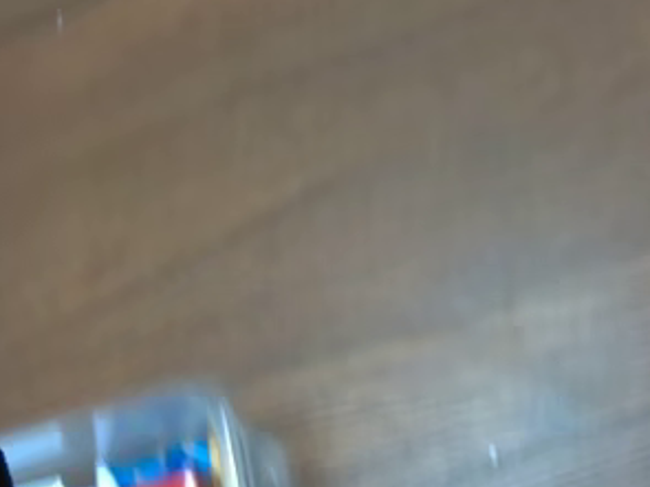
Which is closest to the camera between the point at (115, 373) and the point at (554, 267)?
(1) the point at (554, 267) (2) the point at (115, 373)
(1)
